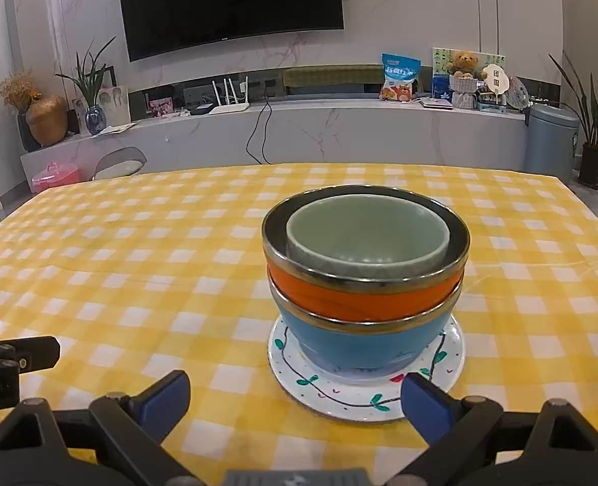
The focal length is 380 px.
straight-line distance the pale green bowl at <368, 239> to the low marble cabinet at <328, 132>	1.59 meters
depth to the blue bowl at <364, 345>	0.21 meters
depth to the low marble cabinet at <328, 132>	1.72 meters
the yellow checked tablecloth at <150, 259> distance from the blue bowl at <364, 345>	0.31 meters
the yellow checked tablecloth at <150, 259>/the point at <415, 3> farther from lens	the point at <415, 3>
the orange bowl at <353, 296> depth (from camera)	0.19 meters
distance from camera to the pale green bowl at <368, 239>	0.21 meters
the point at <96, 8> camera distance	1.72 meters
